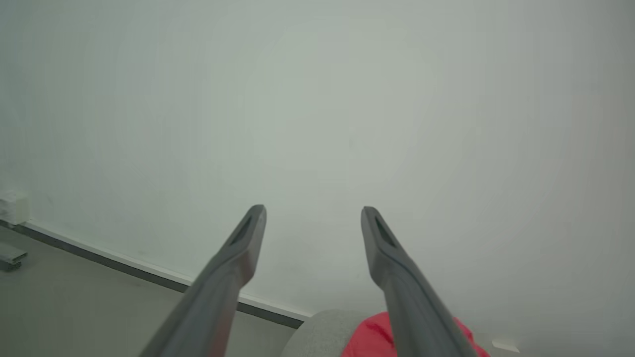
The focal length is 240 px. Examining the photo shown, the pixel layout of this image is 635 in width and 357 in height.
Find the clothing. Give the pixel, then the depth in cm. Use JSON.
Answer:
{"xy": [374, 339], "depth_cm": 34.7}

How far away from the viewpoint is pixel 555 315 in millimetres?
590

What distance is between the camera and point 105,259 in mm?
770

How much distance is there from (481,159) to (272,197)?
1.577ft

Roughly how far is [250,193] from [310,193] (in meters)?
0.155

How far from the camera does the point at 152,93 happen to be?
57.0cm

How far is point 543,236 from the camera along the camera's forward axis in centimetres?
53.2

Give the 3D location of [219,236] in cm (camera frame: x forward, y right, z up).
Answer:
(67.5, -26.9, -10.7)

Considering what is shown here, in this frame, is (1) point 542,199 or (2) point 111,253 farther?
(2) point 111,253

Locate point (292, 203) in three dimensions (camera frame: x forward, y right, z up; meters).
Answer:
(0.608, -0.058, -0.014)

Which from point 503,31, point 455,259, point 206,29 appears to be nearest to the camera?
point 503,31

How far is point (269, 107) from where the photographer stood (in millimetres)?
540

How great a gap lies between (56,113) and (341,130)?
772 mm

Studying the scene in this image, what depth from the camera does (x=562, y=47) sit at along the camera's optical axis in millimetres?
415

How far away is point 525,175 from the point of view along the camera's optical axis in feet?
1.631

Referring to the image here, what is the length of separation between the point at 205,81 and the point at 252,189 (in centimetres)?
26.9

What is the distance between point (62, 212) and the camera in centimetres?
74.1

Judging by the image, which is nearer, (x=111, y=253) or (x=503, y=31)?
(x=503, y=31)
